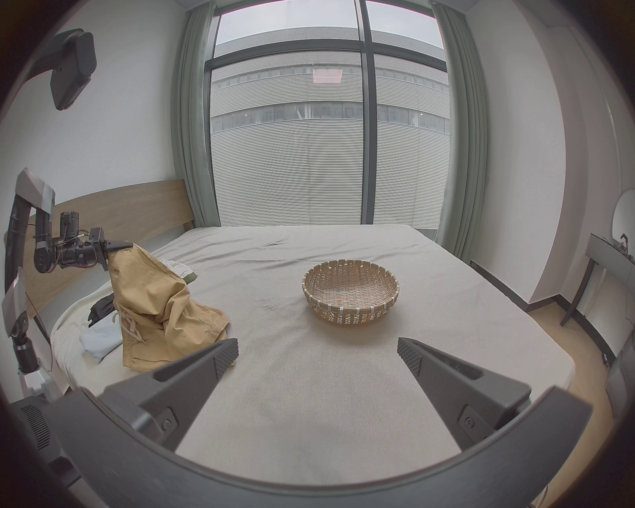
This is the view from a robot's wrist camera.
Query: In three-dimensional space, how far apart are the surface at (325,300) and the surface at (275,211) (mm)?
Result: 1179 mm.
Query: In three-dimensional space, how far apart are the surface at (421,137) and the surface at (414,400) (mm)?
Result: 1651 mm.
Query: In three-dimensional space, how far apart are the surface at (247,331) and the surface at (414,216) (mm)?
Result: 1505 mm.
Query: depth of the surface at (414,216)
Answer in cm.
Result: 136 cm.
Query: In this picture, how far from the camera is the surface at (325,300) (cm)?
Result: 52 cm.
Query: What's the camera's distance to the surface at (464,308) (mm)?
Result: 422 mm.
